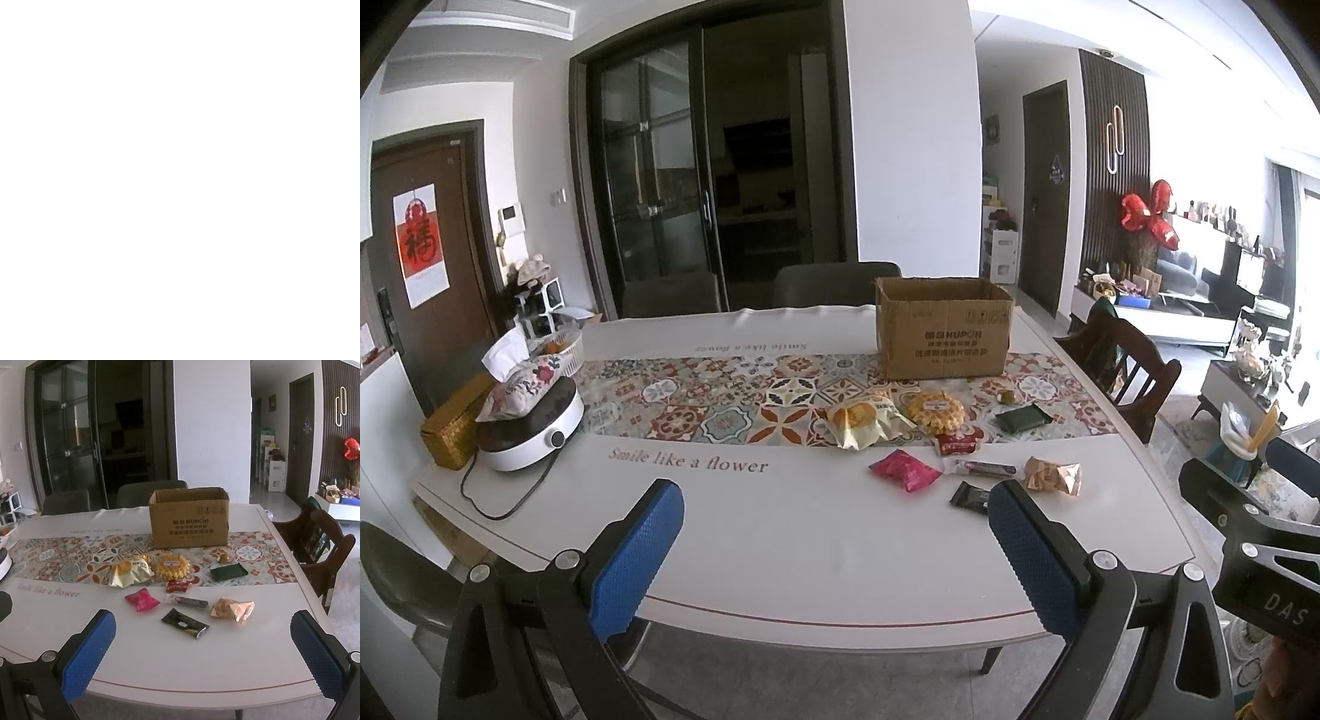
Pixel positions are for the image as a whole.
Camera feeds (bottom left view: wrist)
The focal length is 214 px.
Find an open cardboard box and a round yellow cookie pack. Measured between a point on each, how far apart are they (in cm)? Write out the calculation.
Open cardboard box: at (188, 518), depth ≈ 60.9 cm
Round yellow cookie pack: at (172, 566), depth ≈ 53.6 cm
Gap in the image plane ≈ 13.5 cm
Depth gap = 60.9 - 53.6 = 7.3 cm
Distance = sqrt(gap in the image plane^2 + depth gap^2) = sqrt(13.5^2 + 7.3^2) = 15.3 cm
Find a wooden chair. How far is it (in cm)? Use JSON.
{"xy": [321, 547], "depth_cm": 73.2}
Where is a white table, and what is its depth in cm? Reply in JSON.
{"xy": [200, 659], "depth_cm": 33.7}
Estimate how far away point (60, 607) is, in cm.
43.2
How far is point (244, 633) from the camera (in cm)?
38.2
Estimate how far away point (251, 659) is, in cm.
33.1
